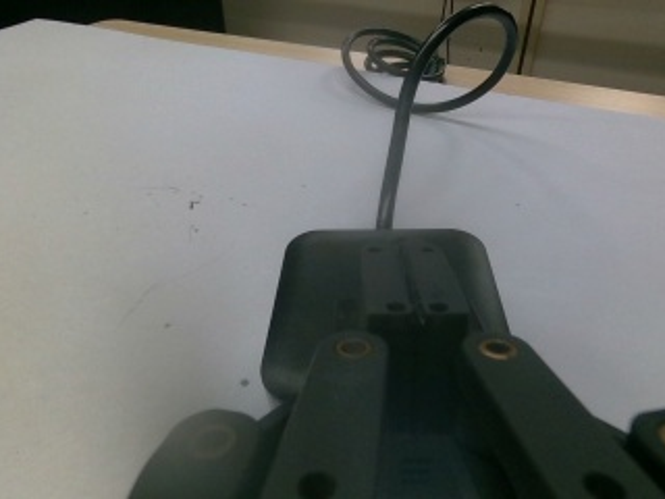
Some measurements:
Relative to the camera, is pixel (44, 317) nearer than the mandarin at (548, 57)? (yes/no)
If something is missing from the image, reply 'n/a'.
n/a
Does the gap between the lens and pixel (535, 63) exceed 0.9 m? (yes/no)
Yes
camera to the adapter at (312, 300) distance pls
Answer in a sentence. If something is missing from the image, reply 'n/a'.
The depth at the adapter at (312, 300) is 0.105 m.
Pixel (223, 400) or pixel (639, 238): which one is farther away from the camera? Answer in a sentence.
Between pixel (223, 400) and pixel (639, 238), the greater distance from the camera belongs to pixel (639, 238).
